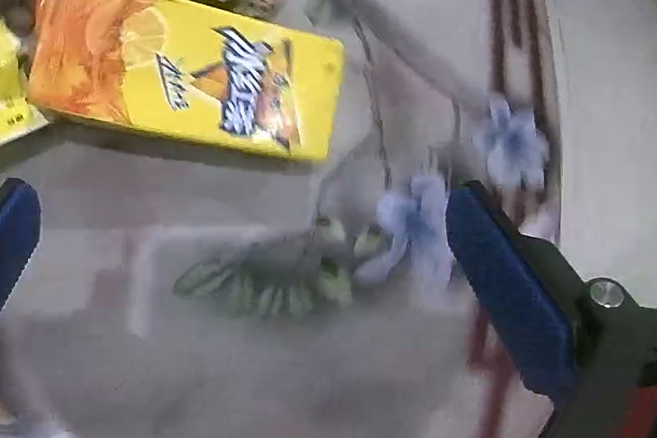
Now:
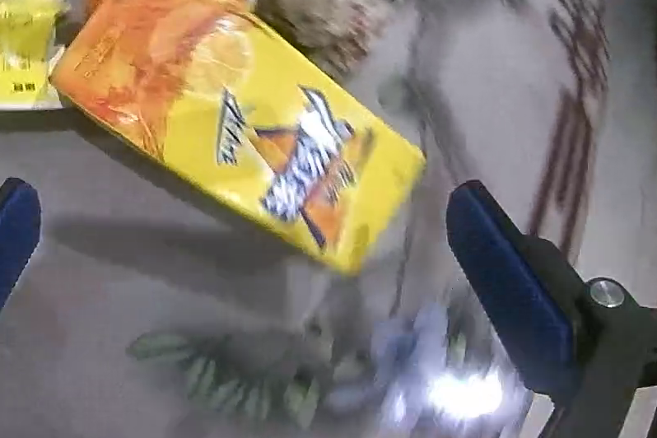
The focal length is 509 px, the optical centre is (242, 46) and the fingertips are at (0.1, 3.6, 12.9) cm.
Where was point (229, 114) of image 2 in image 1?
[166, 71]
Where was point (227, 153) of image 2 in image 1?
[178, 100]
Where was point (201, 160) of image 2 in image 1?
[160, 113]
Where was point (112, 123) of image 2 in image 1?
[85, 113]
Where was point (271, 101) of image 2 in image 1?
[195, 49]
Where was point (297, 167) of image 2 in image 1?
[237, 90]
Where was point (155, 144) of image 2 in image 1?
[121, 115]
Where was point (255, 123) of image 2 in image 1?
[189, 69]
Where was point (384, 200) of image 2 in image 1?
[322, 89]
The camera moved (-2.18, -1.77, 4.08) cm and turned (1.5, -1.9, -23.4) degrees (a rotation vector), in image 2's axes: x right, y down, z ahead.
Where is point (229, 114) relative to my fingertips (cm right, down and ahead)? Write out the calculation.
In image 1: (166, 71)
Lens distortion: small
Without the rotation = (166, 71) rotated by (-1.5, 1.9, 23.4) degrees = (176, 55)
Disparity in y = 55 - 114 = -59 px
Pixels from centre = 55 - 46 = 9 px
Depth = (focal length * move down - pixels from centre * move ahead) / disparity = (509 * (-1.77) - 9 * 4.08) / (-59) = (-900.93 - 36.72) / (-59) = -937.65 / (-59) = 15.9 cm
Right of the camera = (x - centre x) * depth / focal length = (229 - 242) * 15.9 / 509 = -0.4 cm
Down from the camera = (y - centre y) * depth / focal length = (114 - 46) * 15.9 / 509 = 2.1 cm
From the fingertips = (right, down, depth) - fingertips = (-0.4, 2.1, 15.9) - (0.1, 3.6, 12.9) = (-0.5, -1.5, 3.0) cm
Between the fingers? no
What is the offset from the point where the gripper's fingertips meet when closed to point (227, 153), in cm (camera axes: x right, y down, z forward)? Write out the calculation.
In image 1: (178, 100)
Lens distortion: small
Without the rotation = (178, 100) rotated by (-1.5, 1.9, 23.4) degrees = (176, 86)
Disparity in y = 86 - 153 = -67 px
Pixels from centre = 86 - 46 = 40 px
Depth = (focal length * move down - pixels from centre * move ahead) / disparity = (509 * (-1.77) - 40 * 4.08) / (-67) = (-900.93 - 163.2) / (-67) = -1064.13 / (-67) = 15.9 cm
Right of the camera = (x - centre x) * depth / focal length = (227 - 242) * 15.9 / 509 = -0.5 cm
Down from the camera = (y - centre y) * depth / focal length = (153 - 46) * 15.9 / 509 = 3.3 cm
From the fingertips = (right, down, depth) - fingertips = (-0.5, 3.3, 15.9) - (0.1, 3.6, 12.9) = (-0.6, -0.3, 3.0) cm
Between the fingers? no
